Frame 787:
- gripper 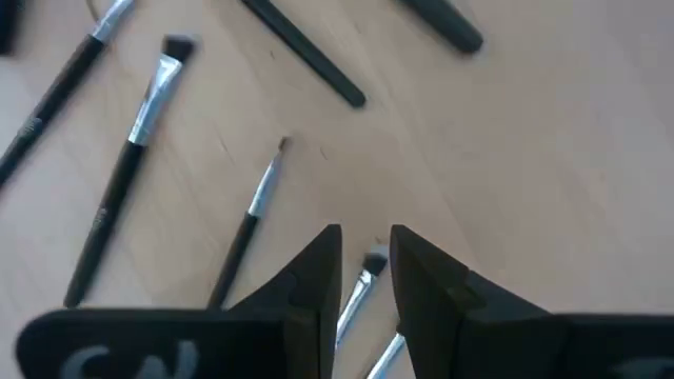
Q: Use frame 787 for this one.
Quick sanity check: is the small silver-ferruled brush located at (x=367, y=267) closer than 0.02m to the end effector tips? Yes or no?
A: no
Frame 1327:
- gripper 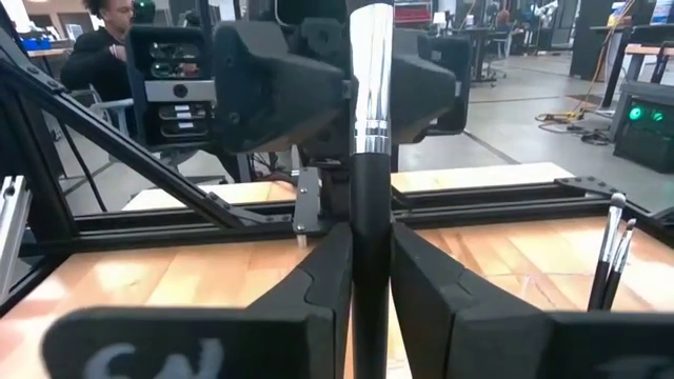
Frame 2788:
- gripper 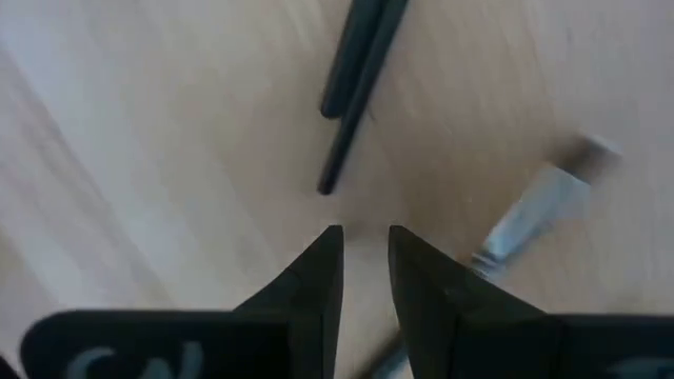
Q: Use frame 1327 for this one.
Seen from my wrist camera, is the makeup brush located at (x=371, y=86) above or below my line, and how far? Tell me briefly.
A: Roughly 0.049m up.
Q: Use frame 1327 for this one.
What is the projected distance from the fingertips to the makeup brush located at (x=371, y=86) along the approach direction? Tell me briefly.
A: 0.011m along the approach axis.
